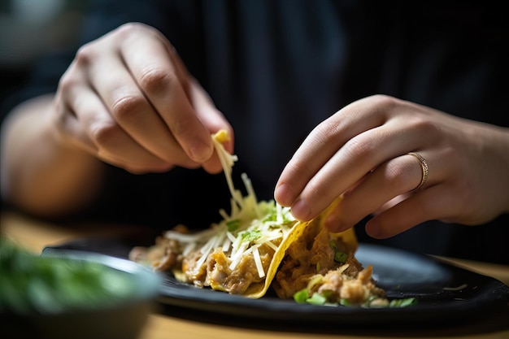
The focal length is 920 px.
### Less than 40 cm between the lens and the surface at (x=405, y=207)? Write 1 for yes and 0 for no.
0

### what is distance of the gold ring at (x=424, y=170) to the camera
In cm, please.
~53.0 cm

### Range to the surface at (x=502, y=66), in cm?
~77.8 cm

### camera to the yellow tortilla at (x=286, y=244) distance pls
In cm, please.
~52.0 cm

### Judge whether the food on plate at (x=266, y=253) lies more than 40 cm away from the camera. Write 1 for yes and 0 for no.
1

